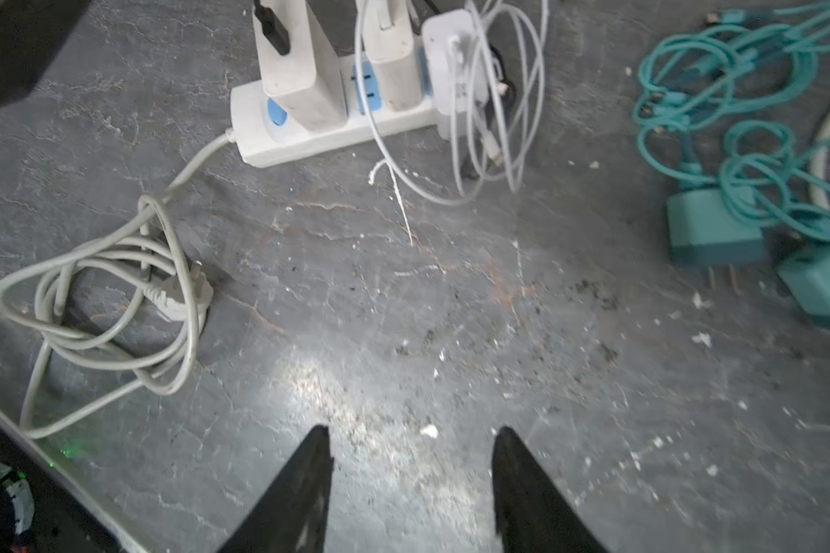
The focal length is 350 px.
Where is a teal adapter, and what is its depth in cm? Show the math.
Location: (711, 238)
Endpoints: (712, 188), (719, 265)
Size in pixels = sqrt((719 - 712)^2 + (265 - 188)^2) = 77 px
True size: about 4.5 cm
Depth = focal length * true size / size in pixels = 350 * 4.5 / 77 = 20.5 cm
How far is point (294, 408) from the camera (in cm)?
26.3
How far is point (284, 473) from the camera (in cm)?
7.5
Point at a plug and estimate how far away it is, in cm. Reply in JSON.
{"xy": [167, 298], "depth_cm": 23.9}
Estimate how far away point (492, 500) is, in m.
0.245
